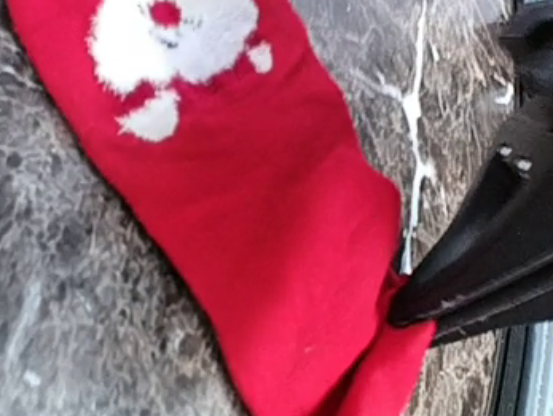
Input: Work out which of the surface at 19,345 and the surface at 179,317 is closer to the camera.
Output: The surface at 19,345
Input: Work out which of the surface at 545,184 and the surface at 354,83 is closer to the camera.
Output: The surface at 545,184
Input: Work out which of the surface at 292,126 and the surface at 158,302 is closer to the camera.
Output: The surface at 158,302
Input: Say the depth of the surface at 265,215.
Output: Roughly 135 mm
